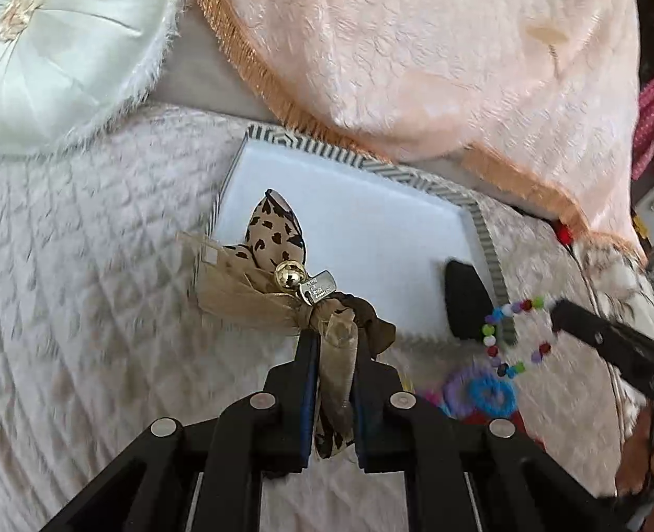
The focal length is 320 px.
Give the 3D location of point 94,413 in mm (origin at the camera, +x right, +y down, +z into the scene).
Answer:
(-171, 110, 173)

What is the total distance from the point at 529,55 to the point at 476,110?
0.149 metres

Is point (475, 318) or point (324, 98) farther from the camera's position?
point (324, 98)

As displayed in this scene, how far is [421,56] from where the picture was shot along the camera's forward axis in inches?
13.87

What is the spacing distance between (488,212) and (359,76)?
0.305 m

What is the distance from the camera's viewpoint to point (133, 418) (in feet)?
0.603

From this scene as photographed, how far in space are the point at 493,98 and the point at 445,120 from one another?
0.085m

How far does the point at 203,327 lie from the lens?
0.245 meters

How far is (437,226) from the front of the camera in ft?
1.352

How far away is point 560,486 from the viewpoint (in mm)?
42

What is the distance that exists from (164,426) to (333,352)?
0.197 feet

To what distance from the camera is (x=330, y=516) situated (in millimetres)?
188

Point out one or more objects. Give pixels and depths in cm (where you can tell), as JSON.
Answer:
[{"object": "quilted bedspread", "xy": [46, 271]}, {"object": "small silver tag", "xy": [317, 290], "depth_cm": 12.6}, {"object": "purple bead ring", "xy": [460, 378]}, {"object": "leopard-print bow scrunchie", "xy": [282, 266], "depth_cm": 12.7}, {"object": "blue bead ring", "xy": [491, 394]}]

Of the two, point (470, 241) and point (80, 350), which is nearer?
point (80, 350)

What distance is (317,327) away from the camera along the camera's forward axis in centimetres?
11.7

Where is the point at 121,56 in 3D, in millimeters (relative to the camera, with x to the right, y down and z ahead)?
(-226, -225, 241)

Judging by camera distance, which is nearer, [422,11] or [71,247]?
[71,247]

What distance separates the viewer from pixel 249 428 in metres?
0.068
